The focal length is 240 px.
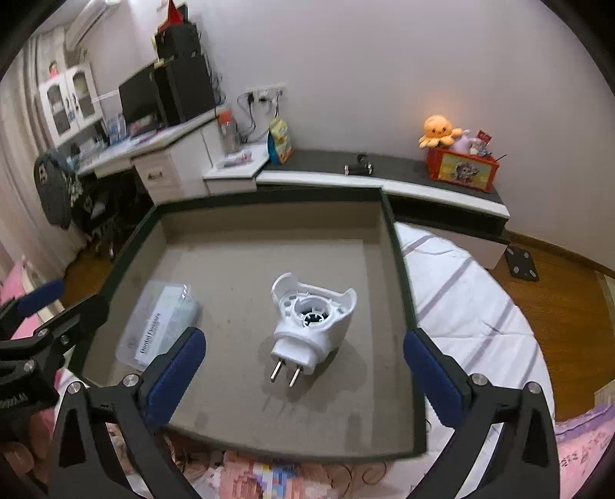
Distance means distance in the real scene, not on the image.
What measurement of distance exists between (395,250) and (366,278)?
0.050m

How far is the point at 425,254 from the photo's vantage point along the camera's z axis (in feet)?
0.762

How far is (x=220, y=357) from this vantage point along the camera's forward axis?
0.181 m

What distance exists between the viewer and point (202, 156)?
105.0 cm

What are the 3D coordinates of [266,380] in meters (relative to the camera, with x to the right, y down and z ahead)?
(-0.028, 0.090, 0.166)

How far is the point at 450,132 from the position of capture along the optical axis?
758 mm

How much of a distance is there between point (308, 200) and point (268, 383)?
183 millimetres

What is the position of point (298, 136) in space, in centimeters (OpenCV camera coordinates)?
(-2.1, -70.0, 117.7)

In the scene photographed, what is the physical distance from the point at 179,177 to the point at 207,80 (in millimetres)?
596

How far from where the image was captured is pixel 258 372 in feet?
0.560

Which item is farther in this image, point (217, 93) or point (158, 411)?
point (217, 93)

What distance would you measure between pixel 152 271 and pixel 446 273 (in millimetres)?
339

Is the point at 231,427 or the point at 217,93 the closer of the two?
the point at 231,427

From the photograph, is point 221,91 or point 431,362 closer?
point 431,362

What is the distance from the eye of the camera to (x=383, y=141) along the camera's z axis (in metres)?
1.054

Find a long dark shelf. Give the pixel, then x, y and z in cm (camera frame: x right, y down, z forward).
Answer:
(384, 169), at (37.9, -43.4, 99.0)

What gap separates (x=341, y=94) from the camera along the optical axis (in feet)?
3.057

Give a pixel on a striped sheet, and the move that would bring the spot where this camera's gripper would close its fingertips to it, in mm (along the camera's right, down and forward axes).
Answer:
(461, 292), offset (154, -8, 64)

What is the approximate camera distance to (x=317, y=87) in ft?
3.072
